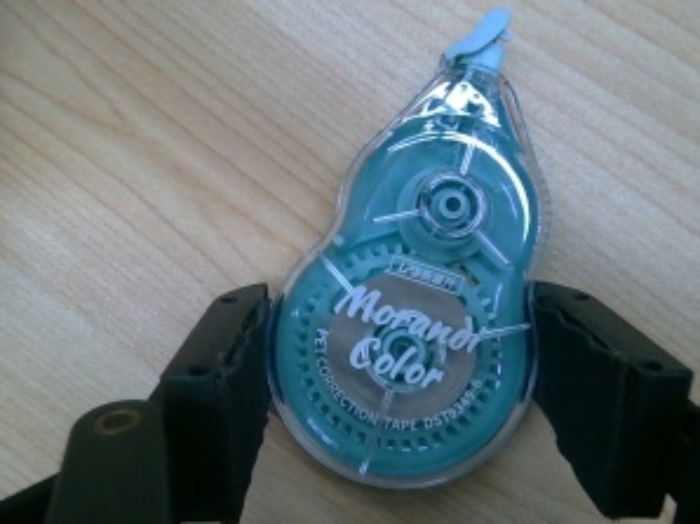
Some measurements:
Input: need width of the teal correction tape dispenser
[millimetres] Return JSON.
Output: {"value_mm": 35}
